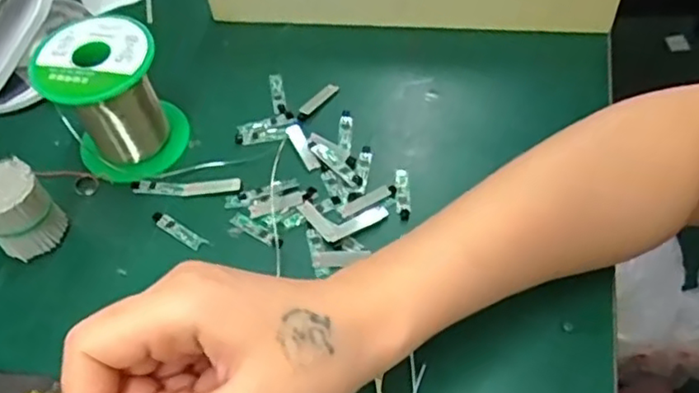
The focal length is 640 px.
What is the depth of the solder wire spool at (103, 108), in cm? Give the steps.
Edge pixels: (73, 22), (140, 180)
Actual size ≈ 10.2 cm
Size in the image = √((140 − 73)² + (180 − 22)²) = 172 px
Distance = focal length × actual size / size in the image = 640 × 10.2 / 172 = 38.0 cm
